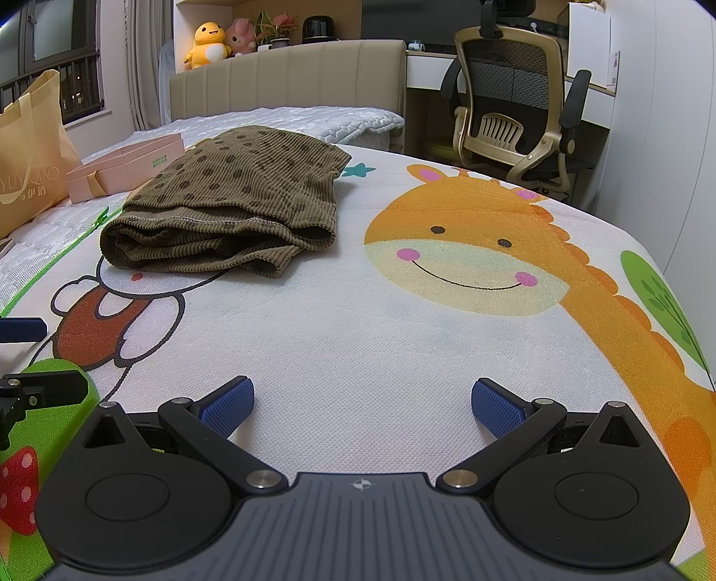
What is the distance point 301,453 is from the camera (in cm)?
12.7

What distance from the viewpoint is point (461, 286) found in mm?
218

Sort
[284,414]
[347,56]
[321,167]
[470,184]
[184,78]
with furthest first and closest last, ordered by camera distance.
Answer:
[184,78] > [347,56] > [470,184] > [321,167] > [284,414]

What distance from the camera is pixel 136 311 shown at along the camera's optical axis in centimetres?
19.4

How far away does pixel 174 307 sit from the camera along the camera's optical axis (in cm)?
19.7

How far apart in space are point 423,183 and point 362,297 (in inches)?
8.82

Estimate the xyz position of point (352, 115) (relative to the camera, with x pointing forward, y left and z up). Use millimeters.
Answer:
(961, 37, 613)

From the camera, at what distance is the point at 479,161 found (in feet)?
3.82

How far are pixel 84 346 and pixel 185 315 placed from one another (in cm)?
8.1

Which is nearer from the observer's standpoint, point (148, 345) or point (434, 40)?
point (148, 345)

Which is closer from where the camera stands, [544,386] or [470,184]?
[544,386]

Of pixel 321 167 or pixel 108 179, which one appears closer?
pixel 321 167

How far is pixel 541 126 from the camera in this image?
946 millimetres

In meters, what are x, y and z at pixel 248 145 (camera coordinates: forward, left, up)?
(0.282, 0.111, 0.153)

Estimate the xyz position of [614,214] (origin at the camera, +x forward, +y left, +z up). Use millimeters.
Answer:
(1026, -989, 364)

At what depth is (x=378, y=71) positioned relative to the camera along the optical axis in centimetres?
117.6

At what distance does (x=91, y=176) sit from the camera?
1.399 feet

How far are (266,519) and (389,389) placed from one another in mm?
112

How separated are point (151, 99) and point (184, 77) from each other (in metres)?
0.81

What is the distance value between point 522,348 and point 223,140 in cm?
32.3

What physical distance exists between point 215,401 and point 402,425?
0.08 metres

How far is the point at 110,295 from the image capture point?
20.8 centimetres

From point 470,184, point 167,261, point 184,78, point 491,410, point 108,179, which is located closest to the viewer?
point 491,410
